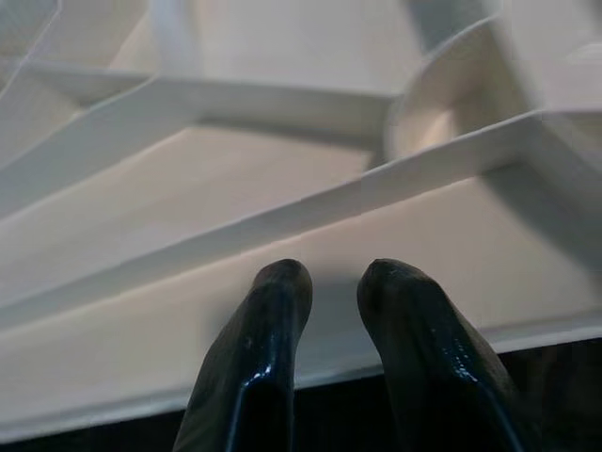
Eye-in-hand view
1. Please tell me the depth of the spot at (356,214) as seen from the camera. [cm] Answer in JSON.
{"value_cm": 13.7}
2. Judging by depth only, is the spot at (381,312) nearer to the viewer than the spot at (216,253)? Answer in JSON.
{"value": true}
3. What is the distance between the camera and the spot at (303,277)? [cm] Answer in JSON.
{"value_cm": 9.0}
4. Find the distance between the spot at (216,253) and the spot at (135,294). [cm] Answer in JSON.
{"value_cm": 4.8}
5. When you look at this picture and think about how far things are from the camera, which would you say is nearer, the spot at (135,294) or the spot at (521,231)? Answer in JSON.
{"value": "spot at (521,231)"}
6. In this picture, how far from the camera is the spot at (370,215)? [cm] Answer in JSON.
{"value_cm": 13.6}
